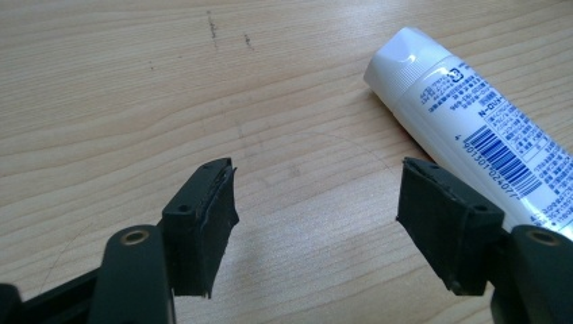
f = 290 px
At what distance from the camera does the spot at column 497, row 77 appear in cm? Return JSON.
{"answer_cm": 18.1}
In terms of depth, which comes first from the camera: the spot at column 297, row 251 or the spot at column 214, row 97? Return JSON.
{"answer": "spot at column 297, row 251"}
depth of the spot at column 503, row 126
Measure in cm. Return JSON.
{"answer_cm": 12.5}
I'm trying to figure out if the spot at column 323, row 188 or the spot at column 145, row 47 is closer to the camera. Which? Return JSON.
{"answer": "spot at column 323, row 188"}
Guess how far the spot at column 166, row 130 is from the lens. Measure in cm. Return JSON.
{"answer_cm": 16.3}
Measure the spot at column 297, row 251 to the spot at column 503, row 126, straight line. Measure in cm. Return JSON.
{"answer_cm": 10.5}
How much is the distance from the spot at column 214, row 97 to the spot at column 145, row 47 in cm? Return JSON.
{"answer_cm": 6.6}
